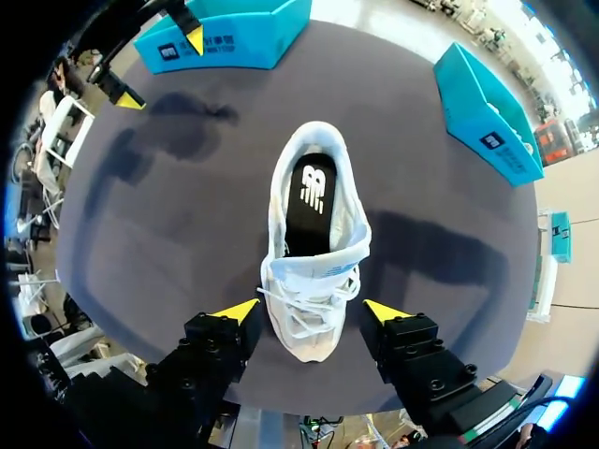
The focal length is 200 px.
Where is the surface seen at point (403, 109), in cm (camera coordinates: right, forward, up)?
(19.1, 32.6, 25.3)

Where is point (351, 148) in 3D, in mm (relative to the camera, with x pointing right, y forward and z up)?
(64, 300, 135)

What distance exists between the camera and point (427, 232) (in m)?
0.306

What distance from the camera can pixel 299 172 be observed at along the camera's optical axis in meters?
0.240

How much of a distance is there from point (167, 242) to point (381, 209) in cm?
34.6

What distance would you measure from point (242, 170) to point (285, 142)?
80mm

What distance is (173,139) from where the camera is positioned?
0.263 metres

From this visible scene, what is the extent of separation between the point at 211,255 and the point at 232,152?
0.163 m

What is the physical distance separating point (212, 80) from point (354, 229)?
40.6cm

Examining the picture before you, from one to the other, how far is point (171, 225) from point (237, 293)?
0.492 ft

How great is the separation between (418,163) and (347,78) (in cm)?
22.9

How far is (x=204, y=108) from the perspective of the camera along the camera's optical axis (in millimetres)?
275

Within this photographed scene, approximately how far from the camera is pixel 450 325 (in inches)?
11.80

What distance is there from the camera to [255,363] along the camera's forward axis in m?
0.250

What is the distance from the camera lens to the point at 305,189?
0.239 m

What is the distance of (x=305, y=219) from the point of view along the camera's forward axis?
23.7 cm

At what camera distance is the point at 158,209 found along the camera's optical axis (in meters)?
0.252

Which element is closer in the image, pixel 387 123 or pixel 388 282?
pixel 388 282

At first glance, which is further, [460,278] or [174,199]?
[460,278]

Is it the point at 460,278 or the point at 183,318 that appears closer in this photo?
the point at 183,318

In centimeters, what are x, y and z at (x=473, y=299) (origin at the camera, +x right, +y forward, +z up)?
(35.9, 31.3, -15.6)
